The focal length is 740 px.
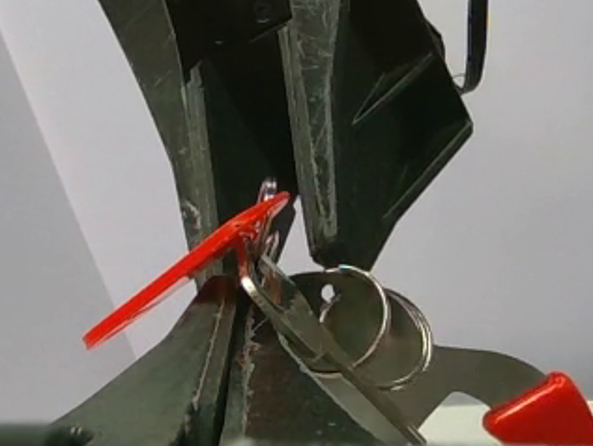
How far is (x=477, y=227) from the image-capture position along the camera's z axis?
809 mm

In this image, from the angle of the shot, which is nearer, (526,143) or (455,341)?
(526,143)

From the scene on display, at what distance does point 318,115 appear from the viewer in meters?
0.170

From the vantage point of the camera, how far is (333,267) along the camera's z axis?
0.167 metres

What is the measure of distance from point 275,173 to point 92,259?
0.915 m

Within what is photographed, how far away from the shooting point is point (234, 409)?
85mm

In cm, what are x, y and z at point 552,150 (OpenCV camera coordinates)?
(25.6, -7.2, 74.6)

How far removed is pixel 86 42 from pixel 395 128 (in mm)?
815

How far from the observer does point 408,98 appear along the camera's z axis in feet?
0.645

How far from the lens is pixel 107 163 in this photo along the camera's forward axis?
990 mm

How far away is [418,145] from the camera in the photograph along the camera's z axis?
7.89 inches

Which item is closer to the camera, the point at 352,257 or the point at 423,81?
the point at 352,257

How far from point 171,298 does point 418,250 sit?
37.6cm

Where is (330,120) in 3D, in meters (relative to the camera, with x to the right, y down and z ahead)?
(0.008, -0.023, 0.169)

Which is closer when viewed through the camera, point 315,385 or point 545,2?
point 315,385

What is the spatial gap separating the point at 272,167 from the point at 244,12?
0.044 metres

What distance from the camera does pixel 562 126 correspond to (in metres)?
0.734

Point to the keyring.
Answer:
[376,321]
